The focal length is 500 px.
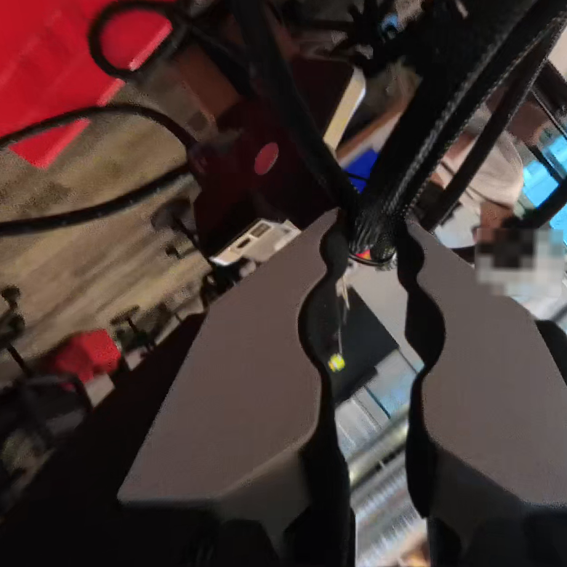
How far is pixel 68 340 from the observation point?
383.8 cm

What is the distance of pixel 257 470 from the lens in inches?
2.77

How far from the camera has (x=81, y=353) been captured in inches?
150.73

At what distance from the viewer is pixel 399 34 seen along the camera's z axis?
5.808 ft

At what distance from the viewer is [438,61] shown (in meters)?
0.100

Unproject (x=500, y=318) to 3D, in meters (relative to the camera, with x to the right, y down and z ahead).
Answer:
(0.042, 0.007, 0.089)

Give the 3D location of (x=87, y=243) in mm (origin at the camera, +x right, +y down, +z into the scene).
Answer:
(-908, -206, 2630)

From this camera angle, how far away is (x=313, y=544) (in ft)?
0.371

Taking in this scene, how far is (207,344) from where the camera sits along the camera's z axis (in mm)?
94

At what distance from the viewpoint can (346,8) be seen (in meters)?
2.131

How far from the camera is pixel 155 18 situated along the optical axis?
0.302 metres
